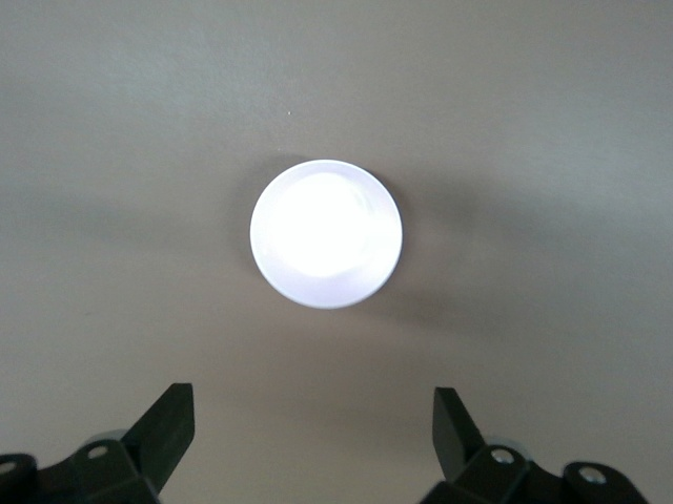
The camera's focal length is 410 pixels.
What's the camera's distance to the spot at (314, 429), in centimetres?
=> About 41.3 centimetres from the camera.
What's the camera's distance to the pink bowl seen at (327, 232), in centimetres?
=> About 34.6 centimetres from the camera.
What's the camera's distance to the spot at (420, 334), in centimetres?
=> About 38.6 centimetres from the camera.
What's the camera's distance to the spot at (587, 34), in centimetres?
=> About 31.9 centimetres from the camera.
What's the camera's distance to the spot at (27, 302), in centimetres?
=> About 37.7 centimetres from the camera.
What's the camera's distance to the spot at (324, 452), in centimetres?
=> About 41.9 centimetres from the camera.
